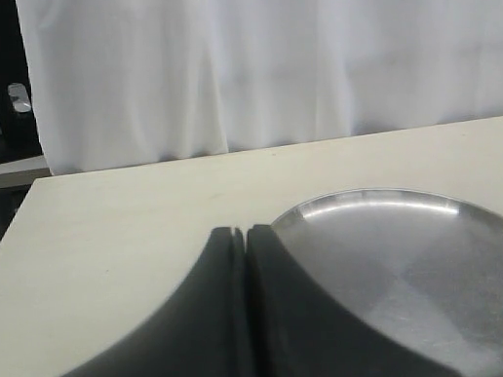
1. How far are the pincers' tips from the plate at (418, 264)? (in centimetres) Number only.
36.0
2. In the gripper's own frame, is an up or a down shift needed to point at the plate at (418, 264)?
down
